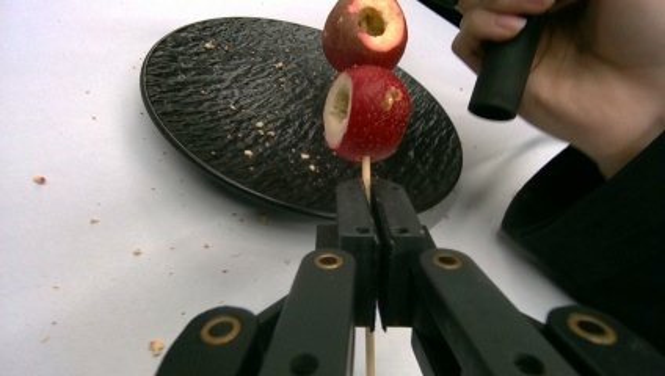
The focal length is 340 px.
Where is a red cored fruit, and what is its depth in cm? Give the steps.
Location: (367, 101)
Opposite edges: (367, 66), (367, 154)
Span in the image = 154 − 66 = 88 px
Real span ≈ 2.4 cm
Depth = focal length × real span ÷ span in the image = 340 × 2.4 ÷ 88 = 9.3 cm
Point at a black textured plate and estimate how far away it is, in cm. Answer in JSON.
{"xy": [239, 74], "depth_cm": 23.3}
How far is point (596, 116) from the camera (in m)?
0.16
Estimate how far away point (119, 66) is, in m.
0.22
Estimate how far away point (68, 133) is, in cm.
17.0
